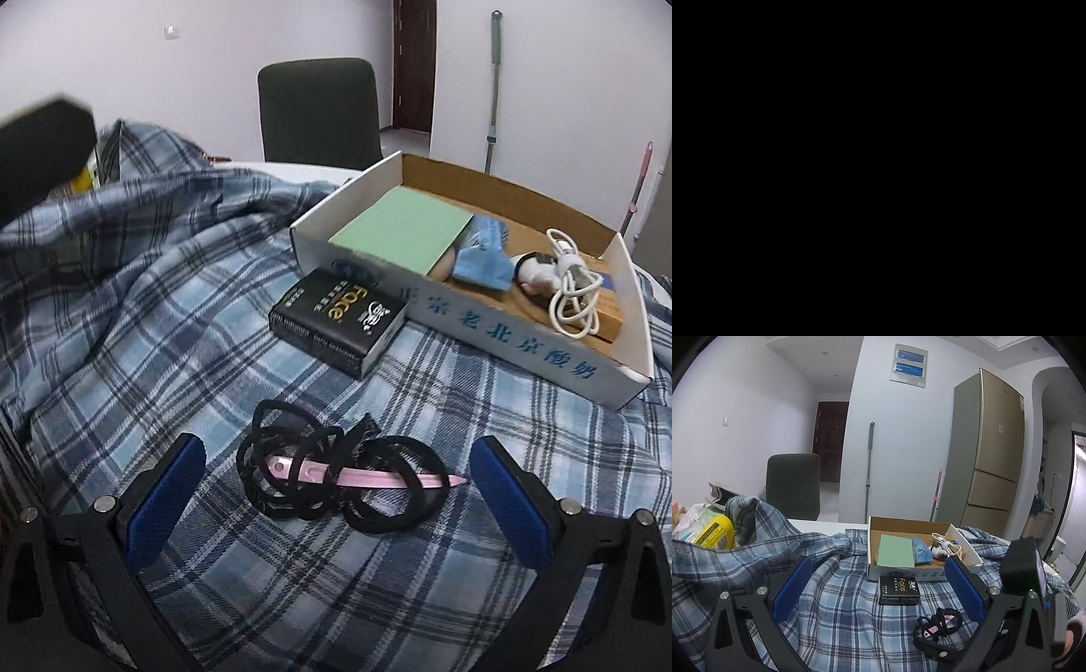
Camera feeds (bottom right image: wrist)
[request] How much is the distance from the black packet located at <898, 586> to the fridge located at <987, 450> (centimetres)?
[reply] Around 109.0 centimeters.
[request] How much is the distance from the spot at pixel <881, 402> to the spot at pixel <778, 563> (centimetres)?
[reply] Around 141.0 centimeters.
[request] How much is the distance from the dark chair located at <792, 486> to the box located at <876, 571> (centimetres)?
[reply] Around 86.5 centimeters.
[request] How much is the distance from the spot at pixel <837, 421> to the spot at pixel <803, 415> (centimetres)?
[reply] Around 91.6 centimeters.
[request] How much is the distance from the spot at pixel <941, 564> to the spot at pixel <781, 519> (centimetres)?
[reply] Around 34.0 centimeters.
[request] The black packet located at <898, 586> is how far from the camera (centimetres)?
[reply] Around 23.1 centimeters.
